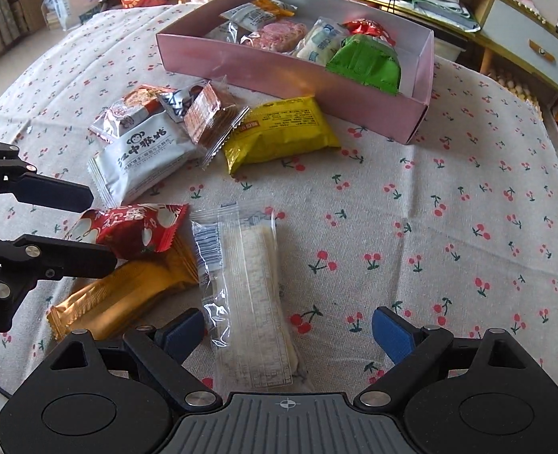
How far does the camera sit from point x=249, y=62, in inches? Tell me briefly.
8.7 inches.

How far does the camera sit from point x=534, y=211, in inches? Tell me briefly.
7.6 inches.

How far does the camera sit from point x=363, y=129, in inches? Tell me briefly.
9.0 inches.

